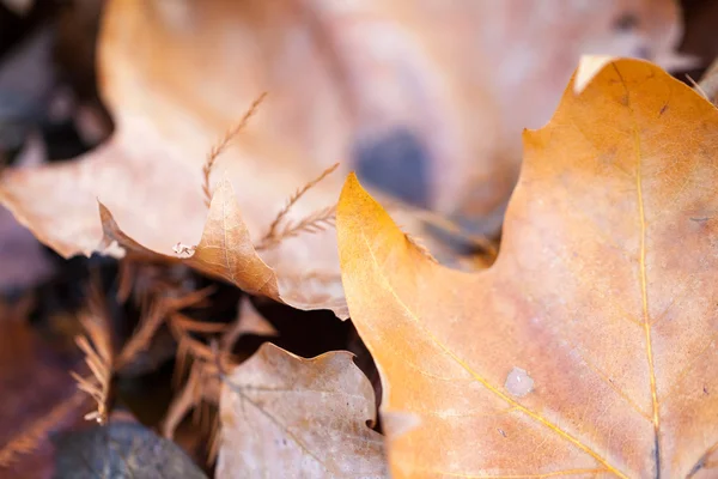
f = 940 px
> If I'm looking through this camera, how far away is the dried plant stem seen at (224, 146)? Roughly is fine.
Around 29 centimetres.
